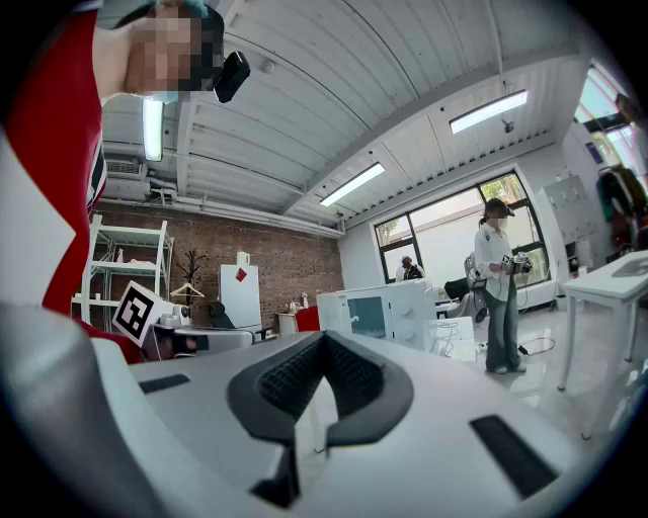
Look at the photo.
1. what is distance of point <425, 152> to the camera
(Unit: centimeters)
187.6 cm
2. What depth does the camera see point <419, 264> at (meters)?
2.970 m
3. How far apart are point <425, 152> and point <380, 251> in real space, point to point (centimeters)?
233.2 cm
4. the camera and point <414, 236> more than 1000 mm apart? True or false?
true
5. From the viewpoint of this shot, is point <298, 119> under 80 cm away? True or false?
false
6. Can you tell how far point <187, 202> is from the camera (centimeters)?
180.5 cm
